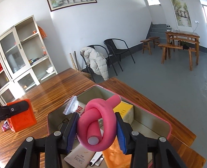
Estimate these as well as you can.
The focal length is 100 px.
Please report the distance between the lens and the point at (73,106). Approximately 24.7 centimeters
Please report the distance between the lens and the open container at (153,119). Approximately 15.7 centimeters
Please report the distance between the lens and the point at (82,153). Approximately 15.4 centimeters
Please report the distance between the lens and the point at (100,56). Approximately 188.9 centimeters
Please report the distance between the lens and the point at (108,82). Approximately 102.5 centimeters
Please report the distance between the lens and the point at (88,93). Approximately 30.8 centimeters
